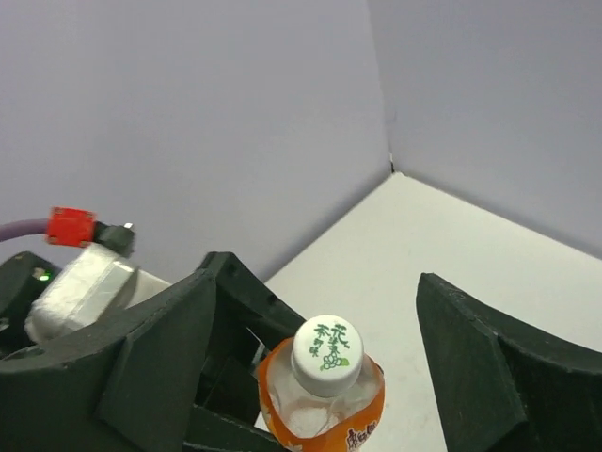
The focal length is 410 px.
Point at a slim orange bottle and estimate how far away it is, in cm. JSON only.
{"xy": [321, 380], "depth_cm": 16.4}
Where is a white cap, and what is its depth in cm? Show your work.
Location: (326, 343)
Edge pixels: (327, 314), (327, 396)
Span in pixels = 396 - 314 = 82 px
Actual span ≈ 3.4 cm
Distance from the camera = focal length · actual span / span in pixels = 410 · 3.4 / 82 = 17.0 cm
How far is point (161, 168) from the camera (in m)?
0.619
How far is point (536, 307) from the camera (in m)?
0.707
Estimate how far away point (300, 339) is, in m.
0.171
